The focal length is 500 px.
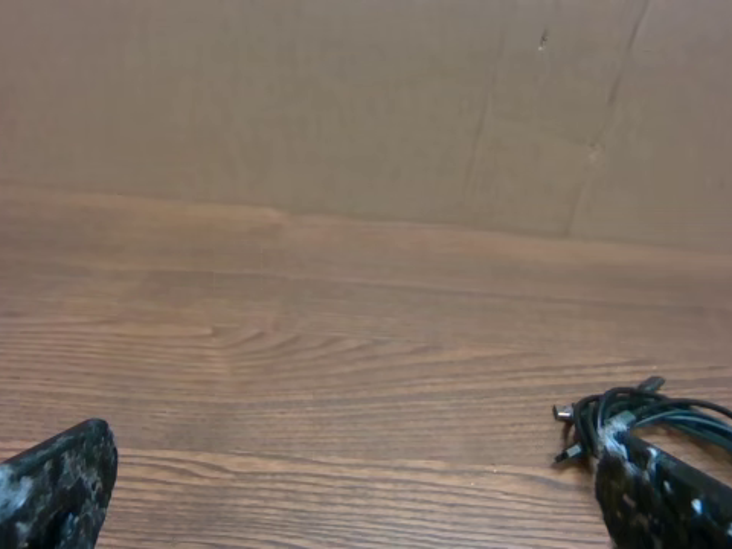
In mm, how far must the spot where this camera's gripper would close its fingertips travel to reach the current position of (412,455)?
230

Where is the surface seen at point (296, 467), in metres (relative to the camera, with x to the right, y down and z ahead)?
(-0.041, 0.114, 0.291)

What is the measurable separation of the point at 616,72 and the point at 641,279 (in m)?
0.235

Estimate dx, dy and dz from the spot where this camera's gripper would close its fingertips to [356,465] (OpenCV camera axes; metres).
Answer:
(-0.004, 0.081, 0.202)

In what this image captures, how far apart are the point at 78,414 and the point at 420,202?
0.435 metres

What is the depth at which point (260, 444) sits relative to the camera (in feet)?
0.990

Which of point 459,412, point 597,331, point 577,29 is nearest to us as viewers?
point 459,412

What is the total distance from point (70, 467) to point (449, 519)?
0.783 ft

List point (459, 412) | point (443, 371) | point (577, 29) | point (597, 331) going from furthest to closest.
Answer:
point (577, 29)
point (597, 331)
point (443, 371)
point (459, 412)

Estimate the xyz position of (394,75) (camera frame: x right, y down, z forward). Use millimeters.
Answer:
(31, -220, 546)

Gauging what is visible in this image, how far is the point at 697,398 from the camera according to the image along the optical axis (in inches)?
15.33

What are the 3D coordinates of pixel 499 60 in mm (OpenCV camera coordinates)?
(147, -236, 544)

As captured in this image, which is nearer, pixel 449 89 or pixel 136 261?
pixel 136 261

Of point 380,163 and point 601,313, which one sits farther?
point 380,163

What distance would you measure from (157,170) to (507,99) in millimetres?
414

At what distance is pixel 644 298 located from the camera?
0.525 meters

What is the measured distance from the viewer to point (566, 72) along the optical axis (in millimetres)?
553

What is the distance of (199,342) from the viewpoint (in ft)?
1.240

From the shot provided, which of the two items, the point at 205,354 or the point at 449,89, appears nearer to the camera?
the point at 205,354

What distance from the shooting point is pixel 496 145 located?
58.8 cm

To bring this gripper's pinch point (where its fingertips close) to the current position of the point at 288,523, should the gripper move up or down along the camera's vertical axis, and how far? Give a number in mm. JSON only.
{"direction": "down", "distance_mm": 98}

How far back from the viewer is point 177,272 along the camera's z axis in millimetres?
461

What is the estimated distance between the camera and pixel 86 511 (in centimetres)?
8.5

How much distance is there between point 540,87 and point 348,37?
0.223 m

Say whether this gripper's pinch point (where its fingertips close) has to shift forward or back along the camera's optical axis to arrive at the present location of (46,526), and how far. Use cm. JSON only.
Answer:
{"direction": "back", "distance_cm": 1.8}

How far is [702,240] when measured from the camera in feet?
2.158

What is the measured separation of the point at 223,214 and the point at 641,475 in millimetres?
553
